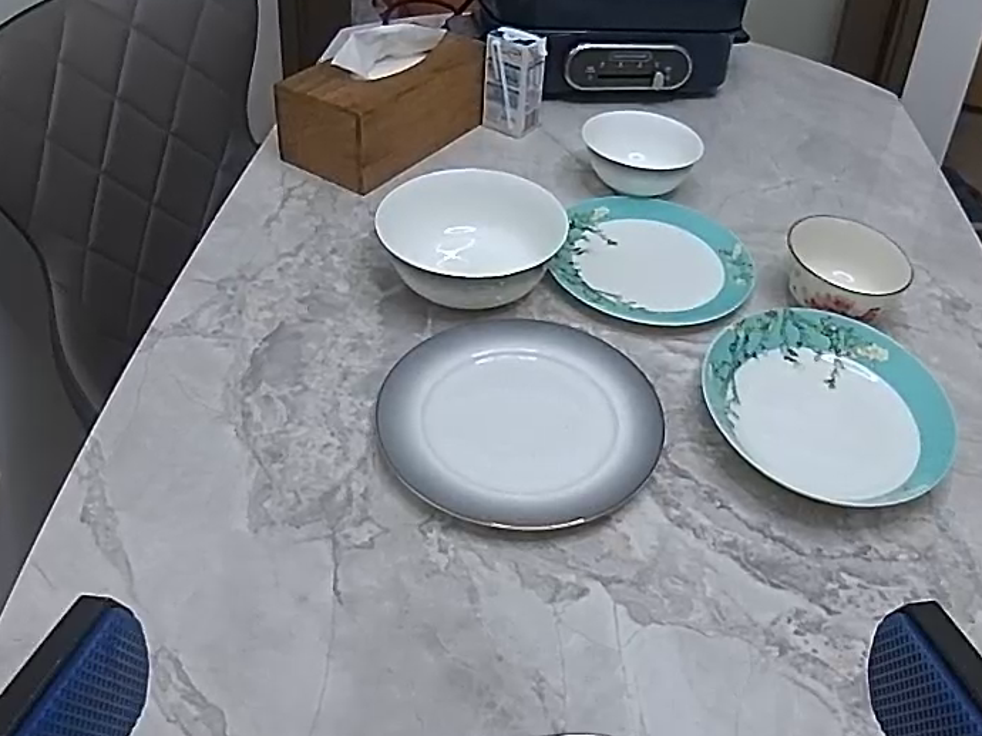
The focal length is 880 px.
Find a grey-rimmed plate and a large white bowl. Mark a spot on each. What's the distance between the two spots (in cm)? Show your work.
Grey-rimmed plate: pixel (521, 422), depth ≈ 59.7 cm
Large white bowl: pixel (474, 237), depth ≈ 75.6 cm
Offset in the image plane ≈ 15.3 cm
Depth offset = 75.6 - 59.7 = 15.9 cm
Distance = √(offset in the image plane² + depth offset²) = √(15.3² + 15.9²) = 22.1 cm
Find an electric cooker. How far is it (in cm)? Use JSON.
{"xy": [609, 9], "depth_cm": 88.8}
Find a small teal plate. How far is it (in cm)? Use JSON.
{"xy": [652, 262], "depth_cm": 72.9}
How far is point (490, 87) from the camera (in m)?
0.878
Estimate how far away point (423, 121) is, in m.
0.826
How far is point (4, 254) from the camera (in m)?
1.154
